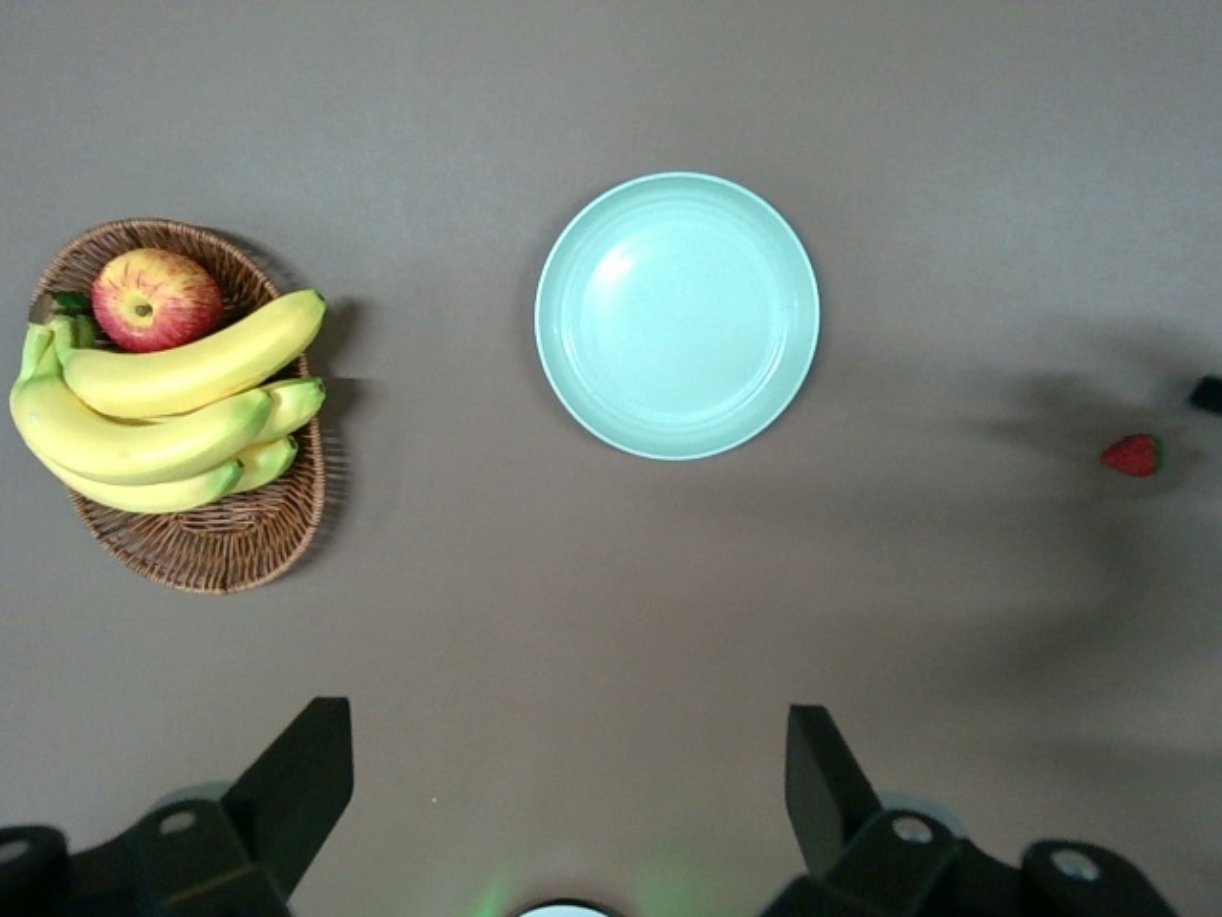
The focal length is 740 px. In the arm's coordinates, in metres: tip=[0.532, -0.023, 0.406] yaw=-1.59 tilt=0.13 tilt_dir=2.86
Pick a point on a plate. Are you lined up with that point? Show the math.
Plate: at (676, 316)
Where the gripper would land: (620, 438)
Gap right in the picture ≈ 0.041 m
Gap up in the picture ≈ 0.087 m
Picture right, in the arm's axes = (cos(yaw), sin(yaw)) = (cos(-1.59), sin(-1.59)) = (-0.019, -1.000)
Picture up, in the arm's axes = (-sin(yaw), cos(yaw)) = (1.000, -0.019)
Move = gap right × picture right + gap up × picture up = 0.041 × (-0.019, -1.000) + 0.087 × (1.000, -0.019) = (0.086, -0.043) m
New position = tip + move = (0.532, -0.023) + (0.086, -0.043) = (0.618, -0.066) m
Distance to move = √(0.086² + (-0.043)²) = 0.096 m
Lined up (within 0.02 m)? 0.096 ≥ 0.02, so no
